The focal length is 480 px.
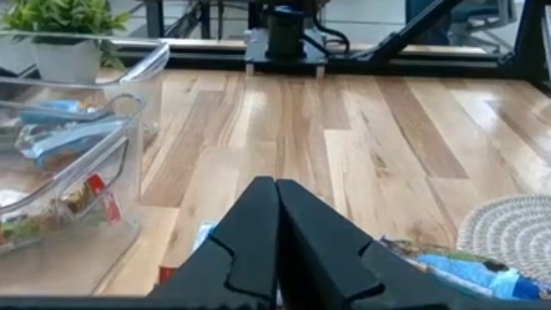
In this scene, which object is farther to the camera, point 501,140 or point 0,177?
point 501,140

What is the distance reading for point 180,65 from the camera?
2.501 ft

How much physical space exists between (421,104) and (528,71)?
0.223 meters

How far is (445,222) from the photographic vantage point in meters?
0.409

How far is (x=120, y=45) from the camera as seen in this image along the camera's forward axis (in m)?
0.687

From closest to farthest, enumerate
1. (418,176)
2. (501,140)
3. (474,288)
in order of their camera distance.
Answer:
(474,288) < (418,176) < (501,140)

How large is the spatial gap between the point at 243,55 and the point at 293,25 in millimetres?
103

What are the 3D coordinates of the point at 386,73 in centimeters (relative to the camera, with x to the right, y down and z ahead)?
(17.2, -13.0, 76.0)

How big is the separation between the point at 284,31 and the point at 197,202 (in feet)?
1.309

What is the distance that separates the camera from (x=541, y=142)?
556 mm

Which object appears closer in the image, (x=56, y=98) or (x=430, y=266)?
(x=430, y=266)

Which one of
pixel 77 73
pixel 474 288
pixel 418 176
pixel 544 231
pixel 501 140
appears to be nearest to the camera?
pixel 474 288

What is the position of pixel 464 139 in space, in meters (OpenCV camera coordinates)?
(0.212, -0.019, 0.557)

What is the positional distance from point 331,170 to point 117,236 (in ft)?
0.707

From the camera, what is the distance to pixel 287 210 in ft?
0.288

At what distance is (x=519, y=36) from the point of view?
0.743 m

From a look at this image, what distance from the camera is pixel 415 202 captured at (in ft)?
1.427

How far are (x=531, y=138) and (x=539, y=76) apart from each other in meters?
0.234

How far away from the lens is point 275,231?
0.079 m

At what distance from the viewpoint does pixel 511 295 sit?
0.301 meters

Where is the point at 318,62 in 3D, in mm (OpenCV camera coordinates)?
(65, -144, 741)

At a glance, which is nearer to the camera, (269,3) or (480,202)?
(480,202)

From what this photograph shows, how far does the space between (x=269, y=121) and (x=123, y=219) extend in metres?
0.242
